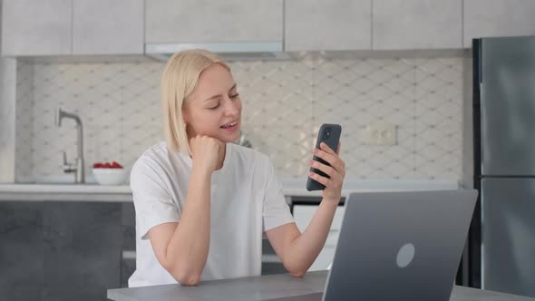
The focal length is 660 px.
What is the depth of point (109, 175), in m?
3.402
